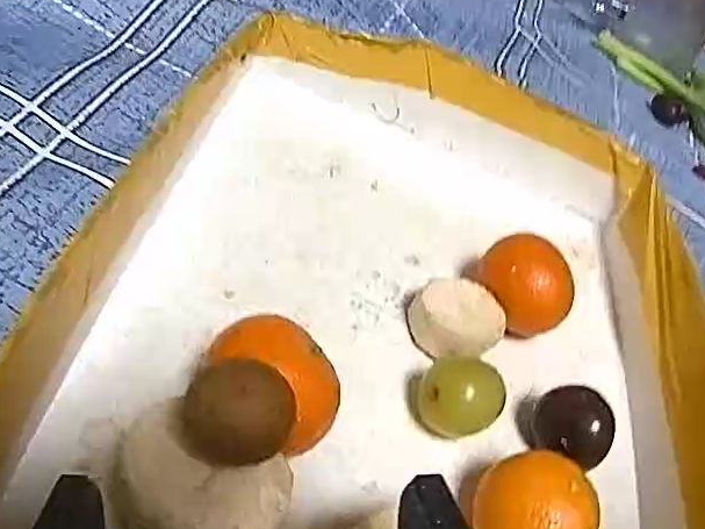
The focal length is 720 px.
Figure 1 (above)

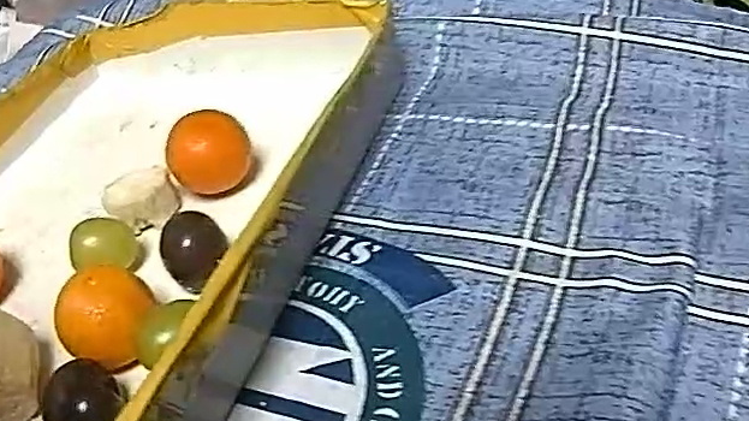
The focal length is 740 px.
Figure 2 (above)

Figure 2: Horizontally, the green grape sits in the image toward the left.
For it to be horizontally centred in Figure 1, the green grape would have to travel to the left.
